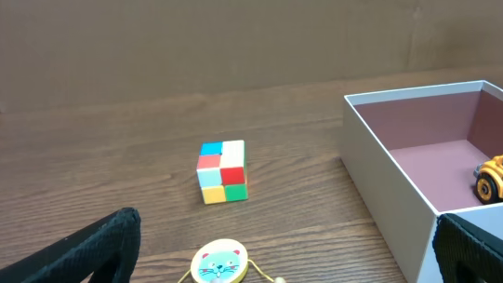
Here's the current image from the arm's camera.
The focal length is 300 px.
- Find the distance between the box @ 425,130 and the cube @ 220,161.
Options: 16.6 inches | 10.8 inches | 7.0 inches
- 10.8 inches
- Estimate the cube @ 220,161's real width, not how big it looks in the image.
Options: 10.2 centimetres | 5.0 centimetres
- 5.0 centimetres
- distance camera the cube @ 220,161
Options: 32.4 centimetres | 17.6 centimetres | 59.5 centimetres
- 32.4 centimetres
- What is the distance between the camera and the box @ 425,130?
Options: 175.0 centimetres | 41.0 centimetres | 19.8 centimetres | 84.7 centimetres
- 41.0 centimetres
